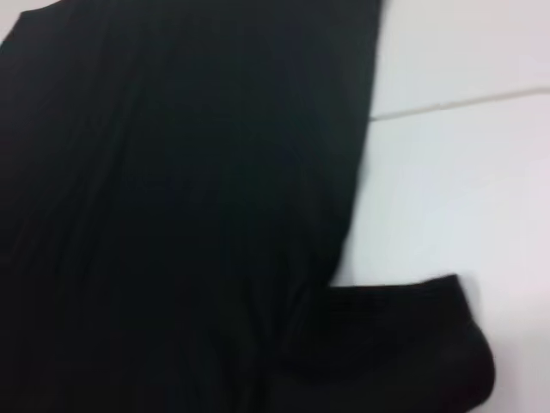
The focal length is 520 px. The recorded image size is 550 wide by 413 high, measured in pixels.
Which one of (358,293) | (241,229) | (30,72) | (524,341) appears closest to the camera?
(524,341)

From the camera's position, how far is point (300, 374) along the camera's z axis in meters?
0.267

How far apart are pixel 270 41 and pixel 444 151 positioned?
8.14 inches

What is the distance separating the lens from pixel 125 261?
0.364m

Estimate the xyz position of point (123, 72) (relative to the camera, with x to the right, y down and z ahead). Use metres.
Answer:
(-0.157, -0.136, 0.526)

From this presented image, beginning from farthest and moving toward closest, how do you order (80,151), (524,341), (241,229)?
(80,151), (241,229), (524,341)

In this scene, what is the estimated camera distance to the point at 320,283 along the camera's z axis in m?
0.294

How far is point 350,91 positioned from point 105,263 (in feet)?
0.699

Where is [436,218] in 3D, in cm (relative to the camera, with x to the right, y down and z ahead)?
(8.6, 0.5, 29.0)

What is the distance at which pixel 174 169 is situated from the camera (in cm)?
40.5

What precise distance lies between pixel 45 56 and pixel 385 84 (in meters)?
0.449

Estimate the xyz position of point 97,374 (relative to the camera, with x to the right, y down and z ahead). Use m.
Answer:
(-0.110, 0.100, 0.316)

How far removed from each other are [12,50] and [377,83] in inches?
20.89

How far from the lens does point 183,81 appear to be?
0.472 m

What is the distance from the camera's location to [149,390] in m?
0.296

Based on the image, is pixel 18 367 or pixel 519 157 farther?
pixel 18 367

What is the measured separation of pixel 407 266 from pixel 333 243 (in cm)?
4.6

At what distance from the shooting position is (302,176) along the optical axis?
34.5 cm

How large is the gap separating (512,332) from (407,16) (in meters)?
0.258

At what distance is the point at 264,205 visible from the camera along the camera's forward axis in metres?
0.343

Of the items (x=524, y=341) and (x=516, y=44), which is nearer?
(x=524, y=341)

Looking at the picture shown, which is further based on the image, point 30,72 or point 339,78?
point 30,72

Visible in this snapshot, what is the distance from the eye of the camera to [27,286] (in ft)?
1.279
